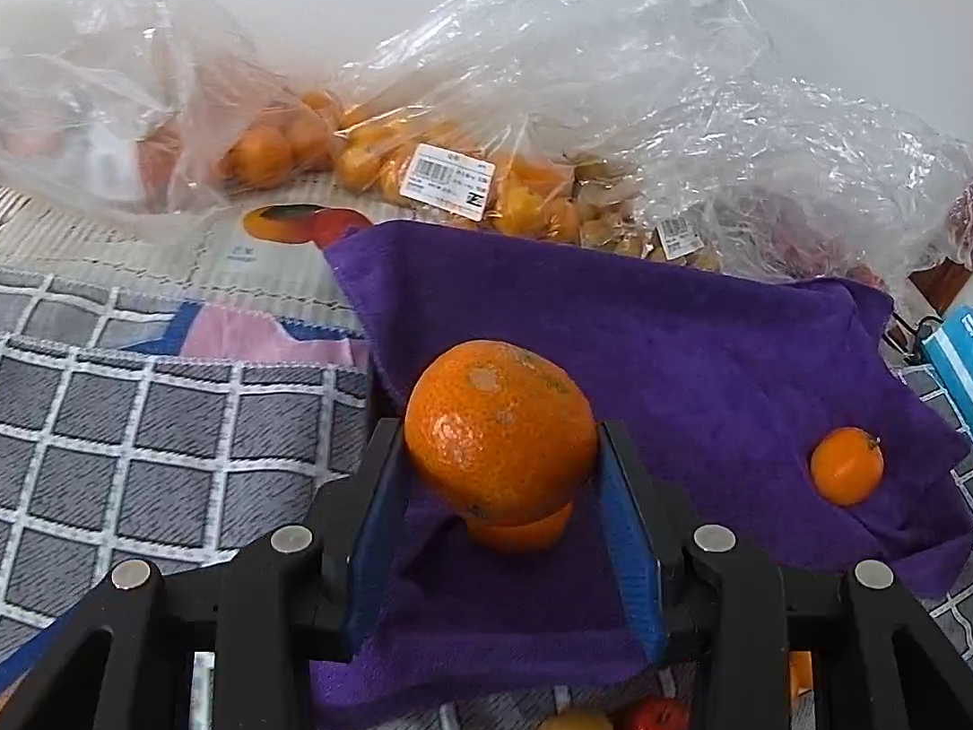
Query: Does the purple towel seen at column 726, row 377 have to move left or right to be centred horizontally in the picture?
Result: left
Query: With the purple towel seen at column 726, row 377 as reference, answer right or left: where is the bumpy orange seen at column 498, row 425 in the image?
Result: left
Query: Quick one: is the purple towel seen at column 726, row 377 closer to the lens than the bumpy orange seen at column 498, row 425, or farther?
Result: farther
